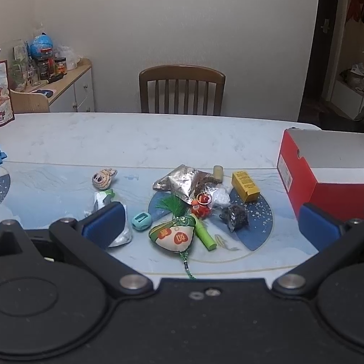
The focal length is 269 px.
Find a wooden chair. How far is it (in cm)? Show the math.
Position in the image: (182, 73)
Endpoints: (139, 88), (223, 91)
Apparent size = √((223 - 139)² + (91 - 88)²) = 84 px
True size ≈ 43.8 cm
Distance = focal length × true size / apparent size = 269 × 43.8 / 84 = 140.3 cm
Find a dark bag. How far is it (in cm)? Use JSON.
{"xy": [234, 217], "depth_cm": 46.0}
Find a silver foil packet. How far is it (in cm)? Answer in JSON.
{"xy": [183, 181], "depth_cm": 53.7}
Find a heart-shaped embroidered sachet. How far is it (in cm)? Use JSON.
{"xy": [173, 235], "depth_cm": 40.2}
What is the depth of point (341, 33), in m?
2.79
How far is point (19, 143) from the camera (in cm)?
63.9
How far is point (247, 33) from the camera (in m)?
1.40
